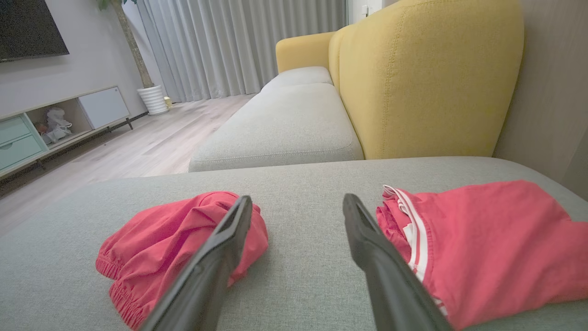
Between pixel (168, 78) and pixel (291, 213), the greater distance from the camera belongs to pixel (168, 78).
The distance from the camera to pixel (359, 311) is 21.6 centimeters.
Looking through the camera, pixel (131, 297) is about 19.5 centimeters away.
